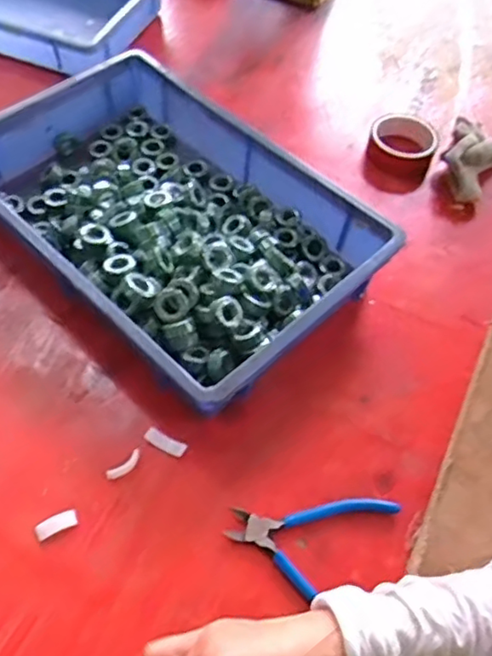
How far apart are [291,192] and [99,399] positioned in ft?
1.057

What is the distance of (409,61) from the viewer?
0.952 meters

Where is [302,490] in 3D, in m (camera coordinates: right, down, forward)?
(0.052, 0.150, 0.555)

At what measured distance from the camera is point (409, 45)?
970 millimetres

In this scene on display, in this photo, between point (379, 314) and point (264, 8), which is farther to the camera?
point (264, 8)

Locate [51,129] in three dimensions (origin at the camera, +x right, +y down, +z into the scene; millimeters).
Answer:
(-240, -245, 744)

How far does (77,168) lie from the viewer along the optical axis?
76.9 centimetres

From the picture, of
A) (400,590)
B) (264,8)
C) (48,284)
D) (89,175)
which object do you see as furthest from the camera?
(264,8)

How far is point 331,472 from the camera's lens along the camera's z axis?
1.861 ft

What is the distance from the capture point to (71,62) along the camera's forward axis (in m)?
0.830

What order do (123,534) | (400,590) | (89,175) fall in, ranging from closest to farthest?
1. (400,590)
2. (123,534)
3. (89,175)

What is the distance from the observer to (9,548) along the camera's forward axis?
49.8cm

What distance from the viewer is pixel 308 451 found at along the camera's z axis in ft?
1.892

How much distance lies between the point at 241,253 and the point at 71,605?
369mm

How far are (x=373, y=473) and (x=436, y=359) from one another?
0.146 meters

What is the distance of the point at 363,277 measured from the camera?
0.605 metres

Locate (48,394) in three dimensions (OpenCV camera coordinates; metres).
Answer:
(-0.189, 0.064, 0.575)

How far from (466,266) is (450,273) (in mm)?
22

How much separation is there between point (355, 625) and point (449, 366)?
0.329m

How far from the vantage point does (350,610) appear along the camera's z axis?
1.259 ft

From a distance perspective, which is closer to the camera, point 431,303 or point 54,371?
point 54,371

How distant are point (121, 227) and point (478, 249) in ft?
1.381

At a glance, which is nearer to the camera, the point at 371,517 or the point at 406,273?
the point at 371,517
